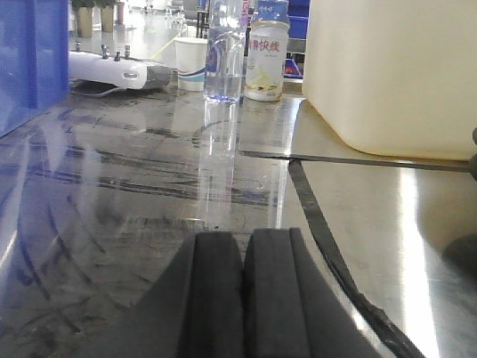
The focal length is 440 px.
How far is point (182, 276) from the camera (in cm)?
9.0
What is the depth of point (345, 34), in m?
0.526
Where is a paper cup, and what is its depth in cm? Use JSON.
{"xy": [190, 64], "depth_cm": 71.8}
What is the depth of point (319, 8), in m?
0.644
